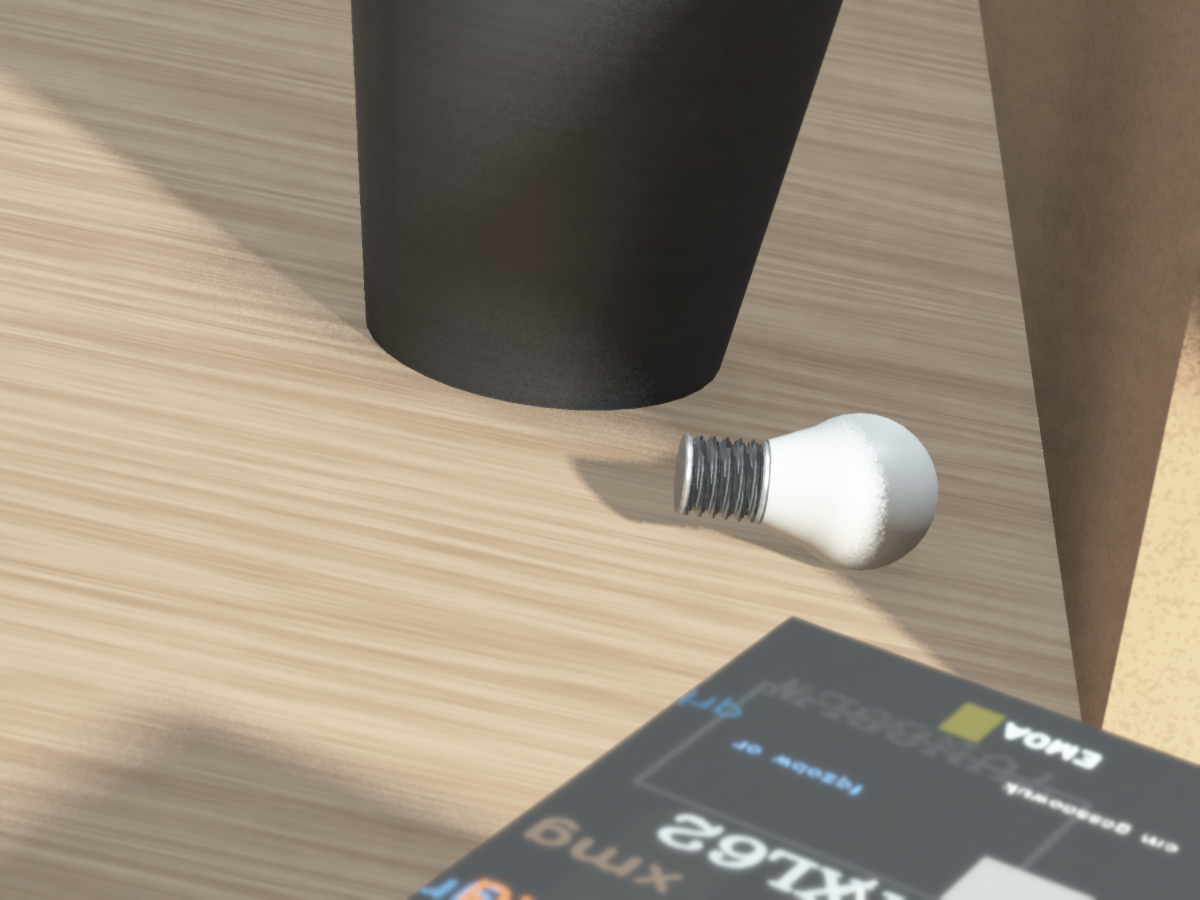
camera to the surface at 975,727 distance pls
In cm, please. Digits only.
36.8
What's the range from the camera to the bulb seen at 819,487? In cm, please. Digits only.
54.9
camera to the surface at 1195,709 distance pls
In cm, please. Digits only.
50.5
